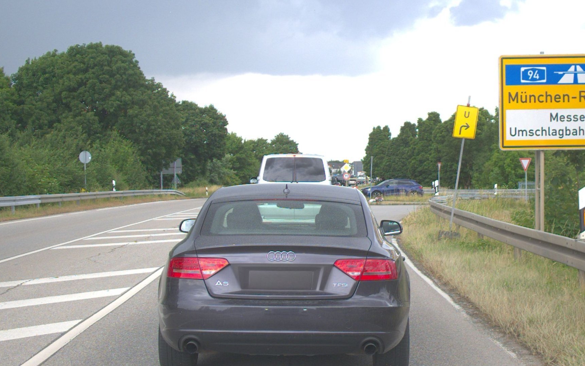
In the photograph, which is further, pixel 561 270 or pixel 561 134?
pixel 561 134

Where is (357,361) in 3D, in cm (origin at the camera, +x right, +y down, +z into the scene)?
(42, 116, 756)

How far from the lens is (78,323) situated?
1154 centimetres

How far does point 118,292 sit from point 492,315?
16.2 feet

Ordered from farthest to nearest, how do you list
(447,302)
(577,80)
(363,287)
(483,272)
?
1. (577,80)
2. (483,272)
3. (447,302)
4. (363,287)

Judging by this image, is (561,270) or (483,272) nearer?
(561,270)

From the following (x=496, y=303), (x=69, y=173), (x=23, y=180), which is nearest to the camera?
(x=496, y=303)

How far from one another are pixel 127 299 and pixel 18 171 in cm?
3150

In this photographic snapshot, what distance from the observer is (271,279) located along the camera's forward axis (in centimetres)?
749

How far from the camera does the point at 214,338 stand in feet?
24.6

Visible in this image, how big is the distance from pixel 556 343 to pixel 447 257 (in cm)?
885

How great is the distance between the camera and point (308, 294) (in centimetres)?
762

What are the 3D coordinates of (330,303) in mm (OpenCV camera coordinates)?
(242, 773, 7462)

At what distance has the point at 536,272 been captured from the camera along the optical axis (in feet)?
48.6

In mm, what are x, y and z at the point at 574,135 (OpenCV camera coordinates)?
(4449, -750, 18240)

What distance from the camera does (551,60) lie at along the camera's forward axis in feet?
59.9

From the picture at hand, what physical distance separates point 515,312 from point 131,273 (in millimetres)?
7352

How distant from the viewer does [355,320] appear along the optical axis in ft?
24.2

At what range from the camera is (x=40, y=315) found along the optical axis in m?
12.1

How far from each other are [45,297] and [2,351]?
4.09m

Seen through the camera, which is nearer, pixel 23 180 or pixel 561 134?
pixel 561 134

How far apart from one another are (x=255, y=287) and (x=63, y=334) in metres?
3.75

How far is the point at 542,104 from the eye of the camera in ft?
60.0
